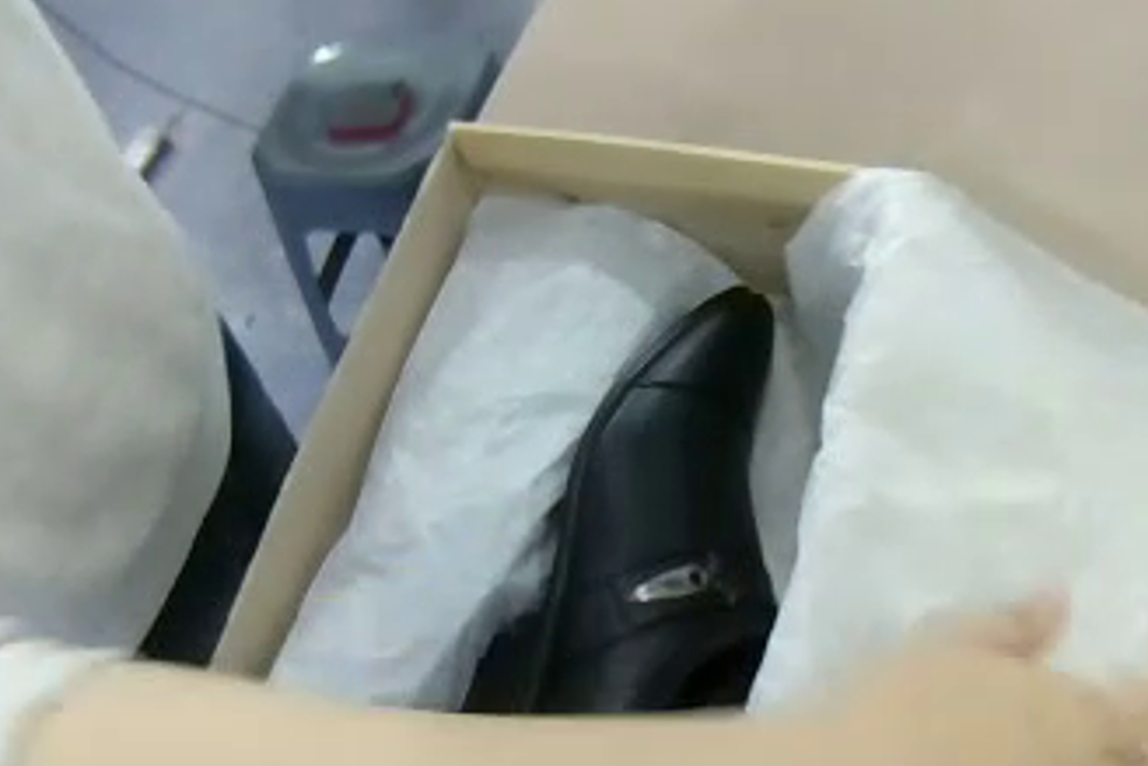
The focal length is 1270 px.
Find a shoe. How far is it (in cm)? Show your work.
Position in the image: (652, 624)
Edges: (568, 483), (763, 570)
Span in pixels = √((763 − 568)² + (570 − 483)²) = 214 px
Real span ≈ 8.6 cm
Distance = focal length × real span / span in pixels = 1270 × 8.6 / 214 = 51.0 cm
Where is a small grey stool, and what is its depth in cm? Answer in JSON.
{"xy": [355, 127], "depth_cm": 142.6}
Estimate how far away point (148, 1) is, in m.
2.25
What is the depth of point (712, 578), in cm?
50.0
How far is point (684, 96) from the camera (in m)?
0.72
